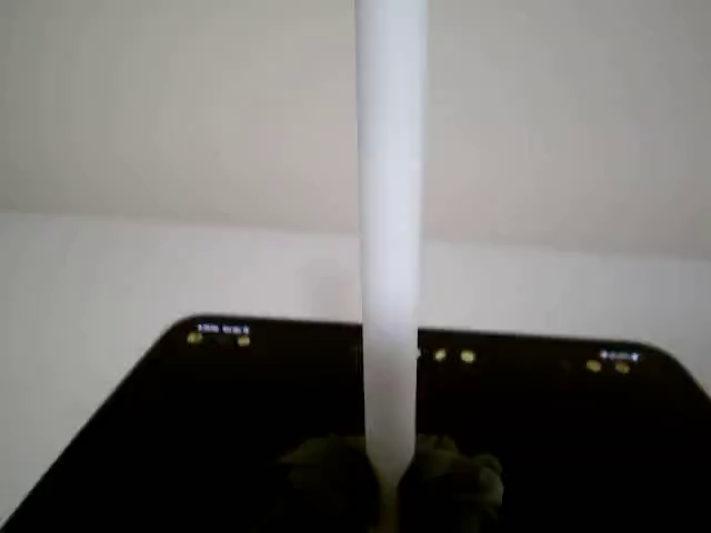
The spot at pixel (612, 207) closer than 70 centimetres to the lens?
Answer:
yes
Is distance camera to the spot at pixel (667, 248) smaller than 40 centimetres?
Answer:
yes
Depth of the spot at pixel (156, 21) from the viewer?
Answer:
26.6 centimetres
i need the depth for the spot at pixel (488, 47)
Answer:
24.5 centimetres
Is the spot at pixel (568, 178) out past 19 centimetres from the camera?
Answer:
yes
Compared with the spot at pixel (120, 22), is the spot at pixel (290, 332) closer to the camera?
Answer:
yes
